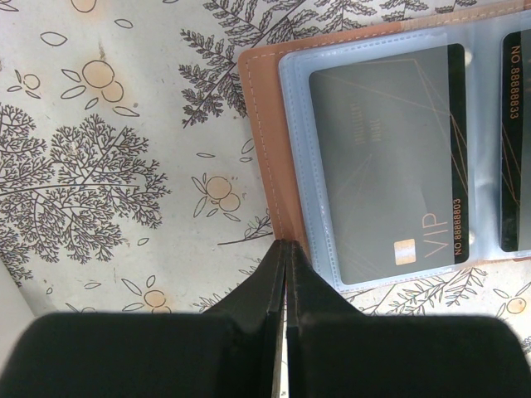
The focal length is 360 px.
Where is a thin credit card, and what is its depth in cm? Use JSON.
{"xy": [390, 115], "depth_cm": 12.6}
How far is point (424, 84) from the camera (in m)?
0.12
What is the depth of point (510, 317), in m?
0.17
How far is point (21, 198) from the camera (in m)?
0.14
